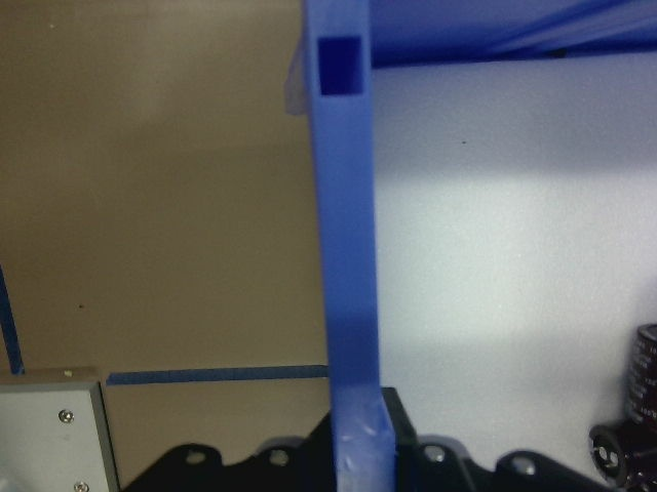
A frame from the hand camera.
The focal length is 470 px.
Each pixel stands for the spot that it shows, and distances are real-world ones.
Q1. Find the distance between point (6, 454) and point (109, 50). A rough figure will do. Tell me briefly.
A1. Looks like 30 centimeters.

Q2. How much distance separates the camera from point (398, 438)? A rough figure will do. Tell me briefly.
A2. 12 centimeters or so.

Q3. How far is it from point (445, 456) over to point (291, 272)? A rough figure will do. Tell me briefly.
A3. I'd say 22 centimeters.

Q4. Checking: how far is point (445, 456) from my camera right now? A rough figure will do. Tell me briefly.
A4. Its depth is about 11 centimeters.

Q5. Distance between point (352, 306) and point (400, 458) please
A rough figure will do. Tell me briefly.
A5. My estimate is 5 centimeters.

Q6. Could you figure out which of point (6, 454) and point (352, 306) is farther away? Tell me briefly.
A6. Point (6, 454).

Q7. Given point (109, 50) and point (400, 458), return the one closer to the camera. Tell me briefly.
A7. Point (400, 458) is nearer.

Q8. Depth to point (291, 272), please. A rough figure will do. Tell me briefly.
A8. About 33 centimeters.

